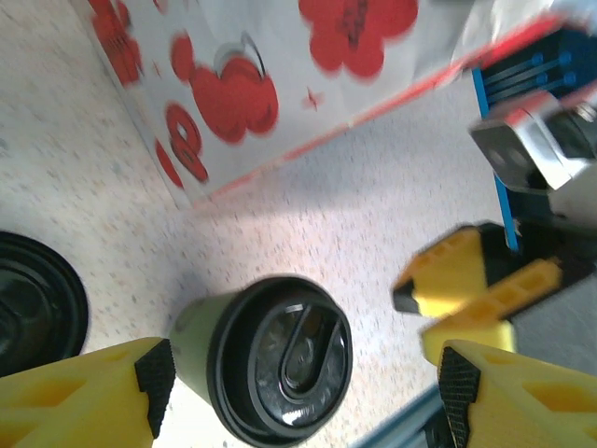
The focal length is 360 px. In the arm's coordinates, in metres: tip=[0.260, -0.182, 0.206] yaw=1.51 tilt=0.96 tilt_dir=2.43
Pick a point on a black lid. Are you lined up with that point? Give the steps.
Black lid: pixel (281, 352)
Spot straight below the gripper: (112, 326)
Gap right in the picture ≈ 0.050 m
Gap up in the picture ≈ -0.008 m
Picture right, in the arm's axes = (cos(yaw), sin(yaw)) = (cos(1.51), sin(1.51)) = (0.061, 0.998)
Picture up, in the arm's axes = (-sin(yaw), cos(yaw)) = (-0.998, 0.061)
Move = gap right · picture right + gap up · picture up = 0.050 · (0.061, 0.998) + (-0.008) · (-0.998, 0.061) = (0.011, 0.049) m
Target = tip + move = (0.260, -0.182) + (0.011, 0.049) = (0.271, -0.133) m
Distance to move = √(0.011² + 0.049²) = 0.050 m
Lined up (within 0.02 m)? 0.050 ≥ 0.02, so no
